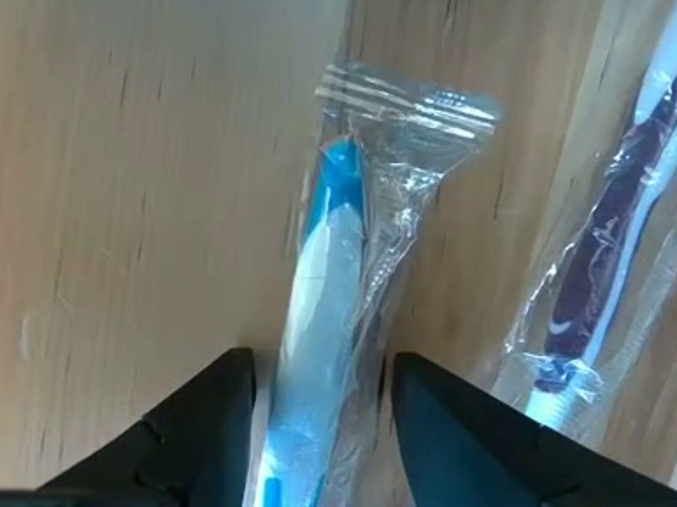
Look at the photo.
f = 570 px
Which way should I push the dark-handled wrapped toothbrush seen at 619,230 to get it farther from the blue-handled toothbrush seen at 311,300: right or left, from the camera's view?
right
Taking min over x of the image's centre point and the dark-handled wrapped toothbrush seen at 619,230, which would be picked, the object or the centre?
the centre
